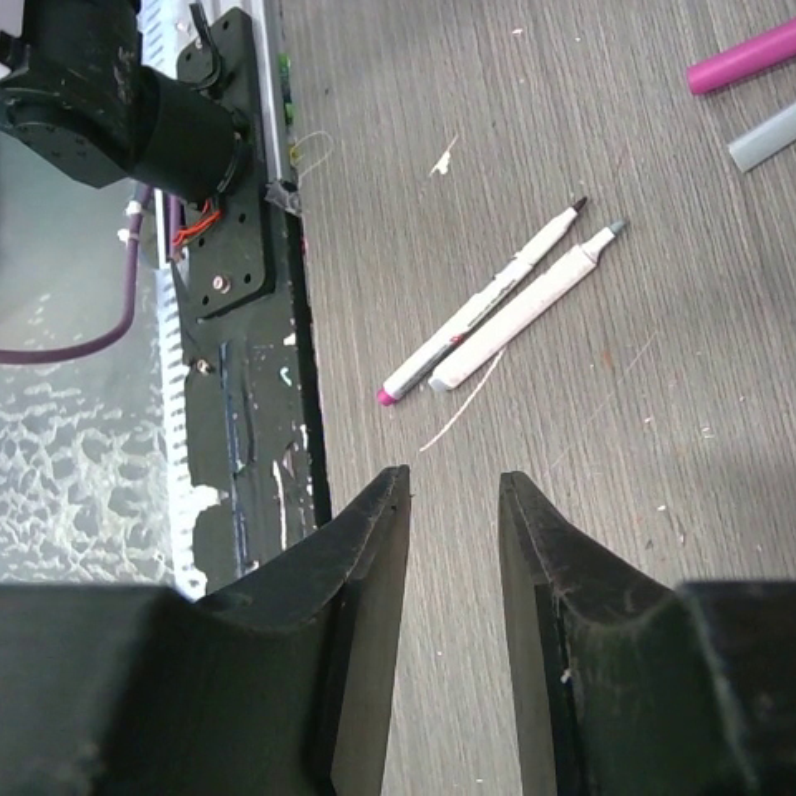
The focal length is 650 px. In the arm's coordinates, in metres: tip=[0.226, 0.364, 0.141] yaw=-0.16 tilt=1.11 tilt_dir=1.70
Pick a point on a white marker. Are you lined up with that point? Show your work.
White marker: pixel (579, 261)
Spot straight below the gripper: (622, 494)
Gap right in the image: about -0.010 m
Gap up in the image: about 0.096 m
Image right, in the arm's axes = (cos(yaw), sin(yaw)) = (cos(-0.16), sin(-0.16)) = (0.987, -0.159)
Image up, in the arm's axes = (-sin(yaw), cos(yaw)) = (0.159, 0.987)
Move = gap right * image right + gap up * image up = -0.010 * (0.987, -0.159) + 0.096 * (0.159, 0.987) = (0.005, 0.096) m
Goal = tip + move = (0.226, 0.364) + (0.005, 0.096) = (0.231, 0.460) m
Distance to move = sqrt(0.005^2 + 0.096^2) = 0.096 m
Lined up (within 0.02 m)? 0.096 >= 0.02, so no
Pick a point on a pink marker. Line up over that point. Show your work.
Pink marker: pixel (781, 42)
Spot straight below the gripper: (622, 494)
Gap right in the image: about 0.072 m
Gap up in the image: about 0.157 m
Image right, in the arm's axes = (cos(yaw), sin(yaw)) = (cos(-0.16), sin(-0.16)) = (0.987, -0.159)
Image up, in the arm's axes = (-sin(yaw), cos(yaw)) = (0.159, 0.987)
Move = gap right * image right + gap up * image up = 0.072 * (0.987, -0.159) + 0.157 * (0.159, 0.987) = (0.096, 0.144) m
Goal = tip + move = (0.226, 0.364) + (0.096, 0.144) = (0.322, 0.508) m
Distance to move = sqrt(0.096^2 + 0.144^2) = 0.173 m
Lined up already (within 0.02 m)? 0.173 >= 0.02, so no
